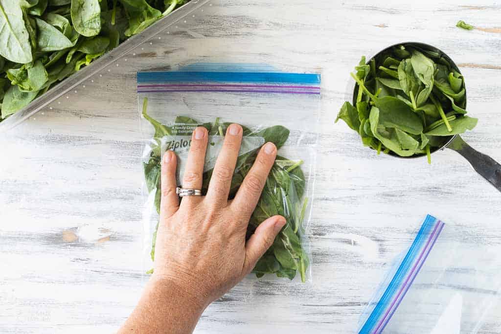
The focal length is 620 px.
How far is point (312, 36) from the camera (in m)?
0.594
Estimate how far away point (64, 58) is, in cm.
53.9
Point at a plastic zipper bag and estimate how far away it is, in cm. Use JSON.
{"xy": [260, 125], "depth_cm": 59.7}
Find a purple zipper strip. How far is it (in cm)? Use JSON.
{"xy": [223, 85], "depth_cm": 59.8}
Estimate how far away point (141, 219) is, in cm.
61.5
